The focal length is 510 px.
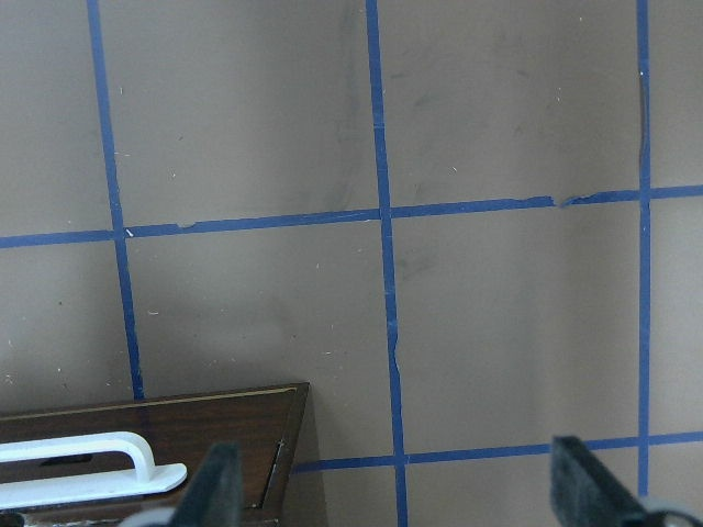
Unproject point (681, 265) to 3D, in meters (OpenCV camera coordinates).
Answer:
(0.307, 0.000, 0.474)

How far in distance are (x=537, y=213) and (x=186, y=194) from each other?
32.1 cm

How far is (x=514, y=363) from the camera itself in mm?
486

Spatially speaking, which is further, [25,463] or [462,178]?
[462,178]

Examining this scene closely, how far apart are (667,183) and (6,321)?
24.66 inches

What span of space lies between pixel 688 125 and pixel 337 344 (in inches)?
14.79

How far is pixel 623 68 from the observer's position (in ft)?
1.479

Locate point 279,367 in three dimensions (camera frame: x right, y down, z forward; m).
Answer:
(-0.070, 0.097, 0.485)

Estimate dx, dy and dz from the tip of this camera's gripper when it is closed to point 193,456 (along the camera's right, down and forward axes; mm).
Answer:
(-127, 80, 207)

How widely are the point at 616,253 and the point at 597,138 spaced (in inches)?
4.19

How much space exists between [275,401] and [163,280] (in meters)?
0.153

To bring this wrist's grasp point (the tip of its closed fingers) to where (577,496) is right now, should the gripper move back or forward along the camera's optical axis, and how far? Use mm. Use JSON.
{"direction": "back", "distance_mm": 32}

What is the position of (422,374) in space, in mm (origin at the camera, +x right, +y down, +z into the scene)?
(66, 105, 487)

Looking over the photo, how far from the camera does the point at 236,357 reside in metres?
0.483

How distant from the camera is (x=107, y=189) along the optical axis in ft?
1.516

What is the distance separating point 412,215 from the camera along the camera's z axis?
18.39 inches

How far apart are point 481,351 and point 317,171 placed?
0.748 ft

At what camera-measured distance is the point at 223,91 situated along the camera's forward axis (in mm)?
452

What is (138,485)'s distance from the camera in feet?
1.040

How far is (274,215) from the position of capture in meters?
0.466

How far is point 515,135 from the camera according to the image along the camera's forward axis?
1.503 ft

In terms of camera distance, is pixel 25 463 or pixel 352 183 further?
pixel 352 183

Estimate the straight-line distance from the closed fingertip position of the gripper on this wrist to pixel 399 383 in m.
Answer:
0.333

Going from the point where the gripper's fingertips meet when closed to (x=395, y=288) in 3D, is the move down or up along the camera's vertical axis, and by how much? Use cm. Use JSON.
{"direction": "up", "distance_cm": 3.6}

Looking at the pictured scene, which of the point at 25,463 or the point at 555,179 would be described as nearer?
the point at 25,463
